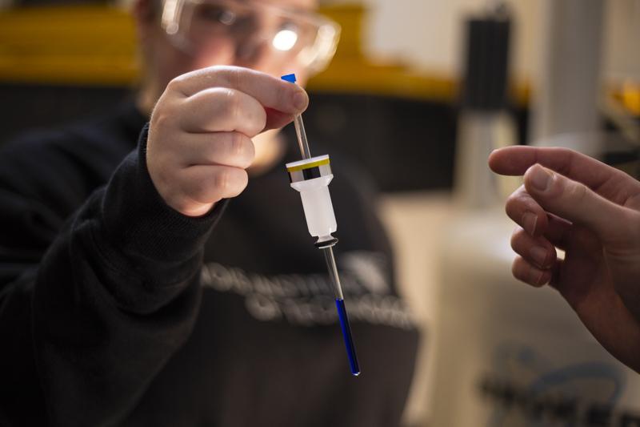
Of the blue tube tip at (x=347, y=337) and the black cylindrical object at (x=486, y=62), which one is farther from the camera? -> The black cylindrical object
Please determine whether the point at (x=150, y=238) is closer to the camera than the point at (x=85, y=27). Yes or no? -> Yes
Estimate the distance from the camera to the point at (x=166, y=197). (in centimetres) -> 63.8cm
Tell me the distance from the viewpoint to the point at (x=171, y=267). (in centimetres) -> 66.2cm
I'm wondering how far the black cylindrical object at (x=486, y=62) is from the point at (x=150, y=238). (in centimetres) -> 94.5cm
